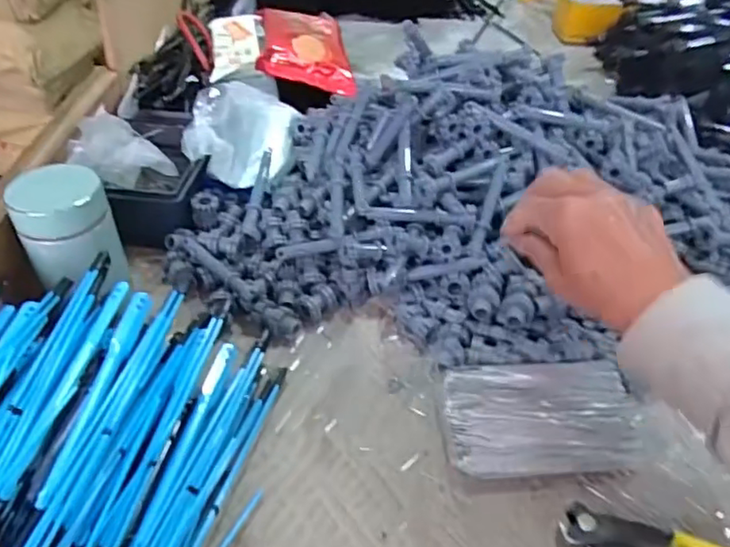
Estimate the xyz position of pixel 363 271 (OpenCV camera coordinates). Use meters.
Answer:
(-0.002, -0.001, 0.494)

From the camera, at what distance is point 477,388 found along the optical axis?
0.426 meters

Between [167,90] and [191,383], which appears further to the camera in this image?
[167,90]

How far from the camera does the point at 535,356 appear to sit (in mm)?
444

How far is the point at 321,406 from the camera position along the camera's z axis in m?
0.431

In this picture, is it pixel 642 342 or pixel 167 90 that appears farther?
pixel 167 90

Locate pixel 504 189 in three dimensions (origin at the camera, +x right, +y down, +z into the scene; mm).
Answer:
(117, -70, 515)

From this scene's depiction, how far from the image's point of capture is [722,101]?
2.081 ft

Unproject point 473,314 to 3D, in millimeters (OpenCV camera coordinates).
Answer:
(83, 31, 462)

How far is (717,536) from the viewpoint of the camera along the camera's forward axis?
1.163 ft

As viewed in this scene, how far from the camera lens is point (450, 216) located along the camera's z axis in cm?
49.8

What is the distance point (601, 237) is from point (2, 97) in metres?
1.929

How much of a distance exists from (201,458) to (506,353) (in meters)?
0.228

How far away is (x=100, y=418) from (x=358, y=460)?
162mm

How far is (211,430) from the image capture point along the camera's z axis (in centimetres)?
37.7

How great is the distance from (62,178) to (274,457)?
24.8cm

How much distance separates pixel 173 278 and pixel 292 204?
120 mm

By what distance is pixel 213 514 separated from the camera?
357 millimetres

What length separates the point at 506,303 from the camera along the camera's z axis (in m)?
0.461

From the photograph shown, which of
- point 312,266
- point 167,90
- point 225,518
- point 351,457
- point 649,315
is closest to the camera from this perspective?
point 649,315

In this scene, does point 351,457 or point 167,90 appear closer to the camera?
point 351,457

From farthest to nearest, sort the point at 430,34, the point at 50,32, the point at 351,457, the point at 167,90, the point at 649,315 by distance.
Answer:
1. the point at 50,32
2. the point at 430,34
3. the point at 167,90
4. the point at 351,457
5. the point at 649,315

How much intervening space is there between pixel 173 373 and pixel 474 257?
9.72 inches
